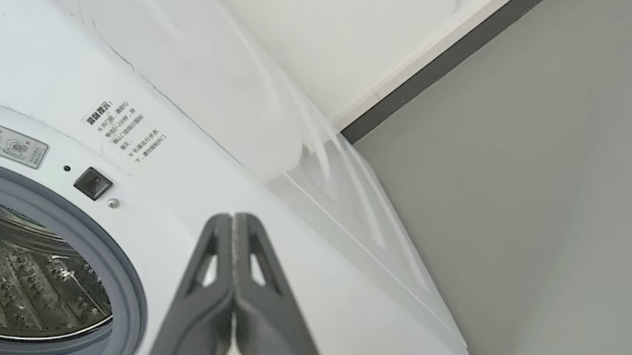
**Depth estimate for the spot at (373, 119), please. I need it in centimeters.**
100.4 cm

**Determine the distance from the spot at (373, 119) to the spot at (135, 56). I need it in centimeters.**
75.8 cm

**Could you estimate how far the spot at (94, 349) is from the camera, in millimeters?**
483 mm

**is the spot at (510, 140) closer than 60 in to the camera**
yes

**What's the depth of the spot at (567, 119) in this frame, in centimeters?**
72.4 cm

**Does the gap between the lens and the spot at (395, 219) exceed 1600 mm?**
no

